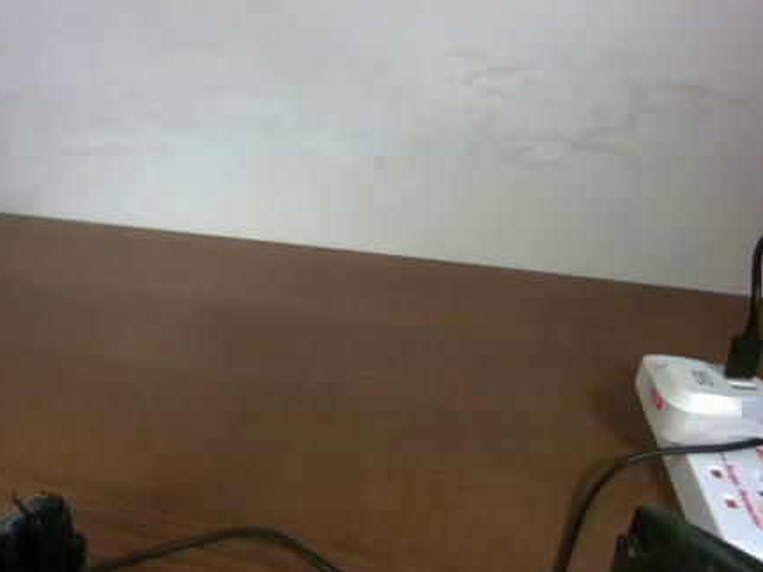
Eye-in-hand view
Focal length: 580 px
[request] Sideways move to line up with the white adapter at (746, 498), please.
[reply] 20.6 cm right.
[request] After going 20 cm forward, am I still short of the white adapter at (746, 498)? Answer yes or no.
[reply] No.
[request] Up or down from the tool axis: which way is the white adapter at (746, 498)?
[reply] Down.
